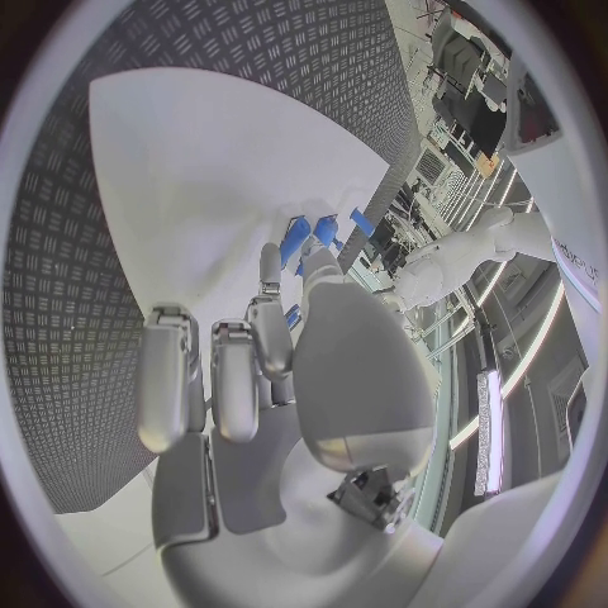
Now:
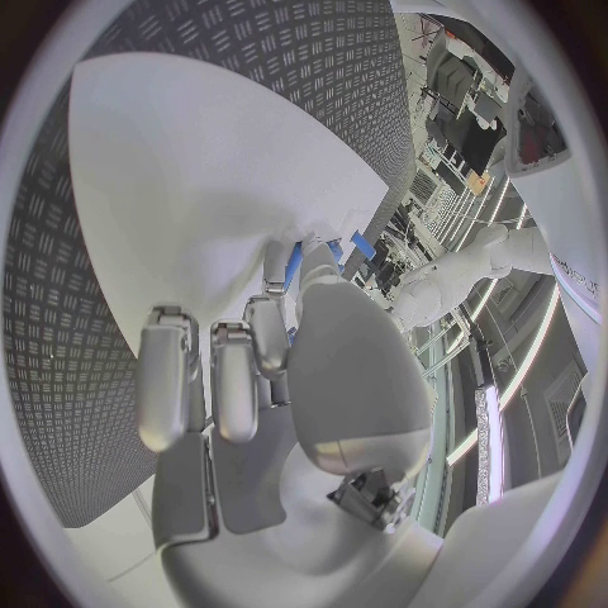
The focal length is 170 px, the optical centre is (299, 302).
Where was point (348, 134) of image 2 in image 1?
[340, 114]
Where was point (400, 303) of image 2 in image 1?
[402, 282]
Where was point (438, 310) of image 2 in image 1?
[440, 290]
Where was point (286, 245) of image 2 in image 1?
[282, 220]
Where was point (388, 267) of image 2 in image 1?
[394, 248]
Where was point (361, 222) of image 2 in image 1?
[360, 199]
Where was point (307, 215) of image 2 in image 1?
[301, 196]
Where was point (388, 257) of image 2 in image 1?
[394, 238]
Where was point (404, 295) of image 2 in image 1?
[405, 274]
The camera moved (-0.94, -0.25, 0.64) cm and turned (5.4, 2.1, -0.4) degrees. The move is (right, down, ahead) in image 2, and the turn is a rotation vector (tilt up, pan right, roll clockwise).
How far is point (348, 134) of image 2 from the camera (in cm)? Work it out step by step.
In image 1: (340, 114)
Lens distortion: too large to triangulate
Depth by eye ≈ 10.5 cm
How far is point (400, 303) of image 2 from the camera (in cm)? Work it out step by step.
In image 1: (402, 282)
Lens distortion: too large to triangulate
Depth by eye ≈ 34.9 cm
